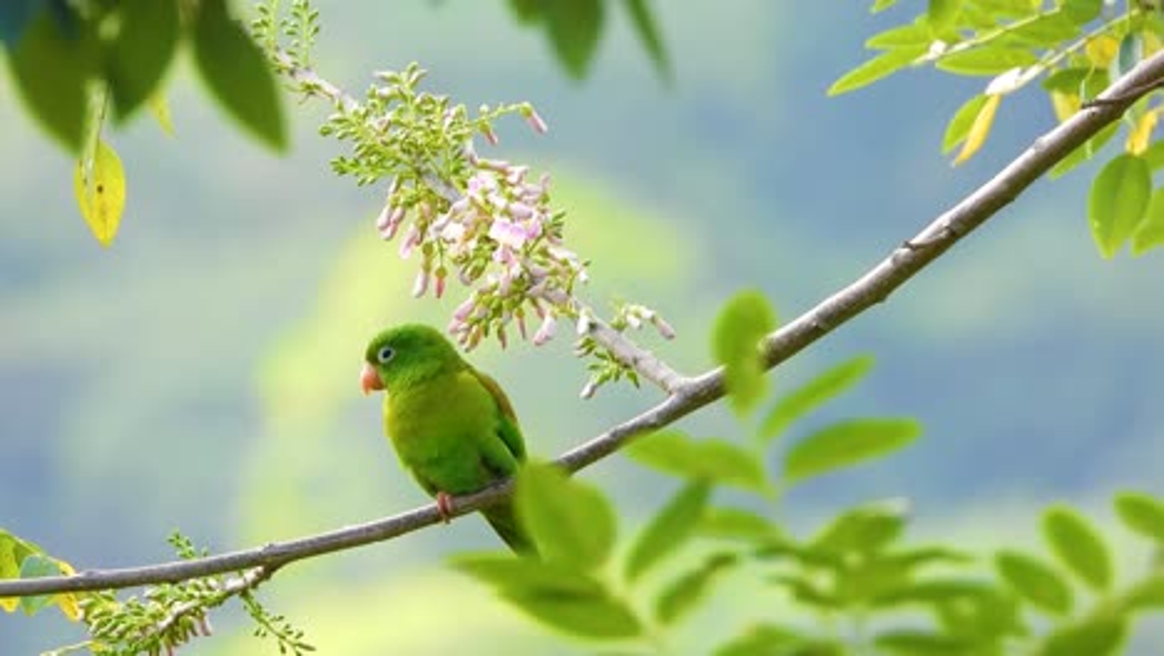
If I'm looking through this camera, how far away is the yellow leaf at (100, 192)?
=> 131.6 cm from the camera.
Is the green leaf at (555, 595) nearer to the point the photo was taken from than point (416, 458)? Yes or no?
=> Yes
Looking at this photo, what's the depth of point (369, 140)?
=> Somewhere near 153.6 cm.
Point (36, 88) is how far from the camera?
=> 96.0 cm from the camera.
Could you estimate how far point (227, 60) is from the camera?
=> Looks like 96.4 cm.
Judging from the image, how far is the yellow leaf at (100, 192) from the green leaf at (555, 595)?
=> ~45.4 cm
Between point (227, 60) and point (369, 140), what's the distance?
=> They're about 57.2 cm apart.
